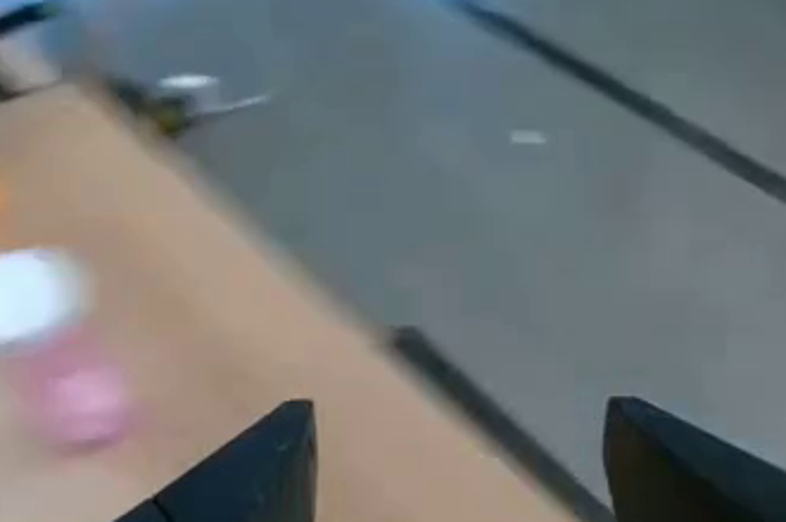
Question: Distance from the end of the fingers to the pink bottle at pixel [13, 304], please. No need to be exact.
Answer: Approximately 12 centimeters.

